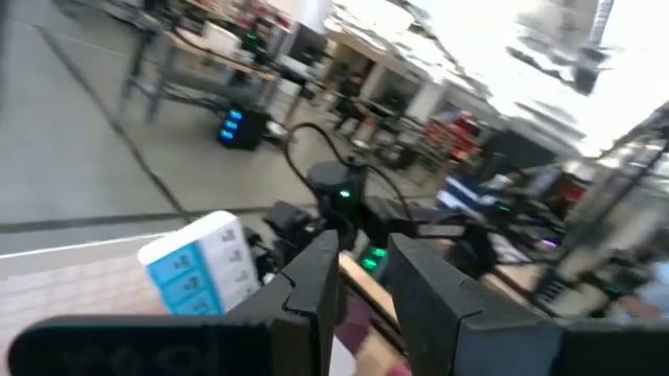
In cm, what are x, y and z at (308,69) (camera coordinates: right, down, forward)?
(-34.9, -152.5, 424.3)

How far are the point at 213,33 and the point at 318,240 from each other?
142.89 inches

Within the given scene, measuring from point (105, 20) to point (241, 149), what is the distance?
3.42m

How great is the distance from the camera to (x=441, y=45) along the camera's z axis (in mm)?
4836

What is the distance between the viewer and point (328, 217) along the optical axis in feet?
1.43

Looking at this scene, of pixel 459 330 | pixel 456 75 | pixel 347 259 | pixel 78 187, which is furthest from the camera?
pixel 456 75

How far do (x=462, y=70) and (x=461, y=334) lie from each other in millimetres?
5344

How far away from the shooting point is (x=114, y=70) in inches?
153.18

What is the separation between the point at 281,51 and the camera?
396.4 cm

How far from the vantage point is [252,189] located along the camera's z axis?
320.5 centimetres

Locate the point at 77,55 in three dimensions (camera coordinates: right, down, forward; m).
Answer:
(-2.857, -1.492, 3.693)

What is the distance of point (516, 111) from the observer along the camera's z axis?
4502mm

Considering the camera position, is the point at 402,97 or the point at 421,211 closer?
the point at 421,211

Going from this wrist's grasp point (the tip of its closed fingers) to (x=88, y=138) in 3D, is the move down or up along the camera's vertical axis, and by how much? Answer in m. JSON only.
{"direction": "up", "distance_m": 0.418}

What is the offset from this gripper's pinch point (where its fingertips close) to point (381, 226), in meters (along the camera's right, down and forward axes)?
(0.050, 0.029, 0.352)

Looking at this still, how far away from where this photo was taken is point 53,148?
2246mm

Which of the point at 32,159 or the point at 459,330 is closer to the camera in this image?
the point at 459,330

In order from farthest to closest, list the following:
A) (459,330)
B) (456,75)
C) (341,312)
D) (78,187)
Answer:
(456,75)
(78,187)
(341,312)
(459,330)

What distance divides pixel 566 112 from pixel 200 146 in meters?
4.33

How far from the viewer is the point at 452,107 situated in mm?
5132

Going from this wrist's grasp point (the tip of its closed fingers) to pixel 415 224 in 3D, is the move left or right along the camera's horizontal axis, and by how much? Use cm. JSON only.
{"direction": "right", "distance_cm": 10.7}

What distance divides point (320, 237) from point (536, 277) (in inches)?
92.20

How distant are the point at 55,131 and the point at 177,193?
954 mm

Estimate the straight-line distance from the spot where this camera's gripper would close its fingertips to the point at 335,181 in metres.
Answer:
0.31

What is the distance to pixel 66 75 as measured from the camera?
321.2 cm

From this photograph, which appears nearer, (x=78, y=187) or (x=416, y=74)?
(x=78, y=187)

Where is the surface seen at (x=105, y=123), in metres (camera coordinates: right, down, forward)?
(-1.965, -0.570, 2.843)
